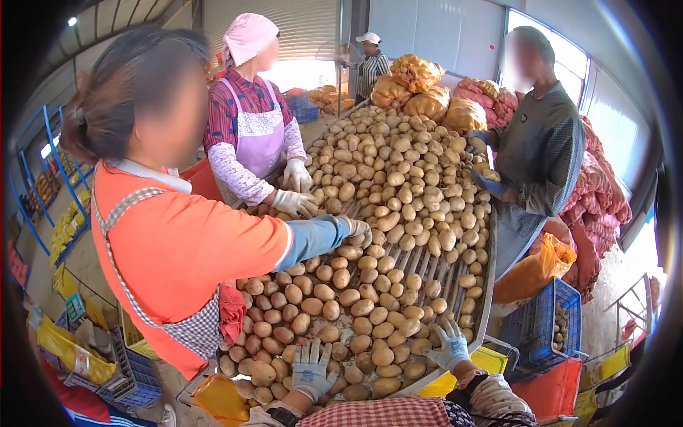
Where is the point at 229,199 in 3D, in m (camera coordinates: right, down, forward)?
(-0.489, -0.087, 0.899)

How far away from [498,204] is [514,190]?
0.167 m

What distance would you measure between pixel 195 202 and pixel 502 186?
3.095 ft

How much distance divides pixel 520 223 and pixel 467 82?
274.8 centimetres

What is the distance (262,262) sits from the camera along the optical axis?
377 mm

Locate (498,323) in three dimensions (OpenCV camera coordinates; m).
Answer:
(1.216, 0.793, 1.179)

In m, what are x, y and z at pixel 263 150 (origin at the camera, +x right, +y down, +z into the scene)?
(-0.294, -0.272, 0.797)

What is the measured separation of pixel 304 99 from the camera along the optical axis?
10.567ft

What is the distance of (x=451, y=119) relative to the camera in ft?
3.700

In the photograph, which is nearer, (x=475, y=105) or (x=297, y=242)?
(x=297, y=242)

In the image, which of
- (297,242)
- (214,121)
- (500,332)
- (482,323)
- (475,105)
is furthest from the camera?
(475,105)

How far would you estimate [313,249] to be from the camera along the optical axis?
0.484 meters

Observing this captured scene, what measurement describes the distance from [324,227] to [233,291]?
31.2 cm

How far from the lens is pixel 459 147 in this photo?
2.390ft

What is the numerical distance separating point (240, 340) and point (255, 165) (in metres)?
0.640

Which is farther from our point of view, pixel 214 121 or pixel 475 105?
pixel 475 105

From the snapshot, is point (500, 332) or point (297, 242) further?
point (500, 332)

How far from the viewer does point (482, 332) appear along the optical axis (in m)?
0.468

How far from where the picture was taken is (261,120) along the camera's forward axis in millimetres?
721

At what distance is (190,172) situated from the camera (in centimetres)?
121.7

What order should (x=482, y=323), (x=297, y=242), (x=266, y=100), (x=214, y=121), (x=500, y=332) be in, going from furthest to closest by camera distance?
(x=500, y=332) → (x=266, y=100) → (x=214, y=121) → (x=482, y=323) → (x=297, y=242)

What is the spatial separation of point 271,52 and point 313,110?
305.1 cm

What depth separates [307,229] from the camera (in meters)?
0.475
